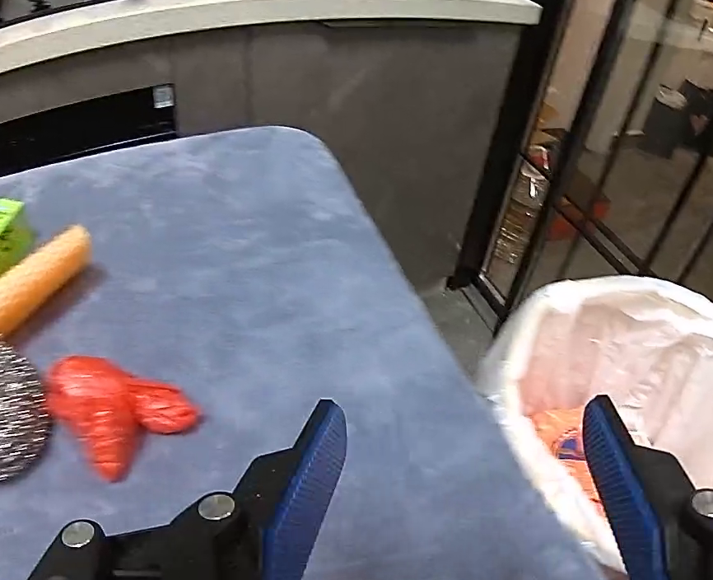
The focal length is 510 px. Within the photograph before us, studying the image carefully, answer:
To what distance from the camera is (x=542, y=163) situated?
104.4 cm

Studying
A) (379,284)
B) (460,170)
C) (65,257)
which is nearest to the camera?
(65,257)

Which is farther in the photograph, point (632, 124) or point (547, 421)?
point (632, 124)

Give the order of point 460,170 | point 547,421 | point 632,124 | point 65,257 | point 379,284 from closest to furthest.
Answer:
point 65,257, point 379,284, point 547,421, point 632,124, point 460,170

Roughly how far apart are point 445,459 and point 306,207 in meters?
0.23

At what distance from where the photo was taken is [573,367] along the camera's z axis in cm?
43.3

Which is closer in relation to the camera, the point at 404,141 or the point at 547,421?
the point at 547,421

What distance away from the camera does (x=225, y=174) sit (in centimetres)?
43.4

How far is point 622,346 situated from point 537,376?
8.4cm

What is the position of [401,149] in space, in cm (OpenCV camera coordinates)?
(8.1, -27.0, 94.7)

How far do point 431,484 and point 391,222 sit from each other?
86.4cm

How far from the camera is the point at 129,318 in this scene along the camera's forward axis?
0.32m

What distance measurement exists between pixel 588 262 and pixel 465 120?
37.7cm

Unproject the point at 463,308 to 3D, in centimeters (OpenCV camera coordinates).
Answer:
(28.4, 5.0, 133.1)

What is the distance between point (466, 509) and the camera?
9.72 inches

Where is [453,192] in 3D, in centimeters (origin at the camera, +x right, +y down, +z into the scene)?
(21.1, -21.7, 109.3)

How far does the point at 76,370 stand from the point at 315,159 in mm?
298

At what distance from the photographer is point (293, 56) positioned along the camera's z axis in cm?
73.1

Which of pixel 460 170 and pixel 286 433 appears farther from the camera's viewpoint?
pixel 460 170

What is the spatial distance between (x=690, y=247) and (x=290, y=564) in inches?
32.49

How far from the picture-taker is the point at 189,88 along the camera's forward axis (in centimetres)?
70.5

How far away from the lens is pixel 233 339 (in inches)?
12.30

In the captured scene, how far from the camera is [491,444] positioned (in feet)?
0.90
